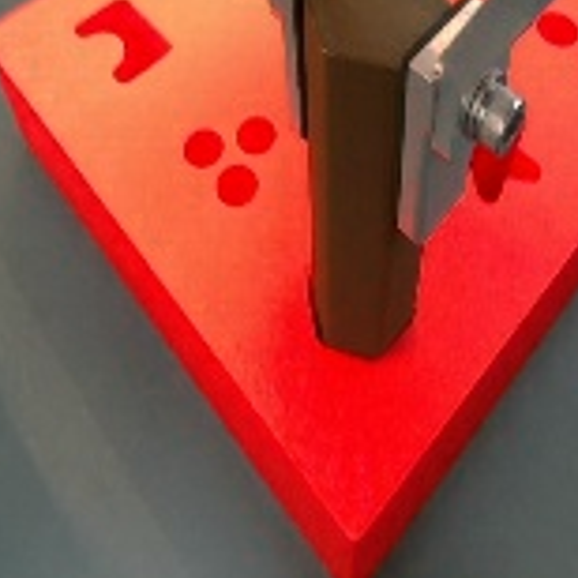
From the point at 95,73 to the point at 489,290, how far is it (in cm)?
16.8

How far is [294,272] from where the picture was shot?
194 millimetres

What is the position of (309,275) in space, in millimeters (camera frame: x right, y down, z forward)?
(7, -3, 187)

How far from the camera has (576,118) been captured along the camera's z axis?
0.218m

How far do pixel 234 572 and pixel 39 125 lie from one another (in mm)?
152

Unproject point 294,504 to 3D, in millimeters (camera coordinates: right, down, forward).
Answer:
(2, 52, 191)

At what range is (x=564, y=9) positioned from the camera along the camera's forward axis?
248 millimetres

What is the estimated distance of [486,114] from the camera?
113 mm

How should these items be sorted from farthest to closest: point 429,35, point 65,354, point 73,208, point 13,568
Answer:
point 73,208 → point 65,354 → point 13,568 → point 429,35

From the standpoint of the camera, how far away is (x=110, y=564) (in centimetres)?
20.6

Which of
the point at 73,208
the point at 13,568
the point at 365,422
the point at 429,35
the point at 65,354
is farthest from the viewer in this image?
the point at 73,208

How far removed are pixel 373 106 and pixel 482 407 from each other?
0.358 ft

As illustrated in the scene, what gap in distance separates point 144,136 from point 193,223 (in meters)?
0.039

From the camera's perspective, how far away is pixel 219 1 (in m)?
0.260

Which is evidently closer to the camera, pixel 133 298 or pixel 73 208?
pixel 133 298

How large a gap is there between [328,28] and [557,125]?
134mm

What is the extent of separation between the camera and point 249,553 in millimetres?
204

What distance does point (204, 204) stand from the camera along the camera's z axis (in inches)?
8.23

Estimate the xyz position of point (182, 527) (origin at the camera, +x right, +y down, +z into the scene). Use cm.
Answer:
(-3.7, 6.2, 21.0)

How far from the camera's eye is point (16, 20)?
262mm

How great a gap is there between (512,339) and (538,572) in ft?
0.205

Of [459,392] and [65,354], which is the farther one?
[65,354]
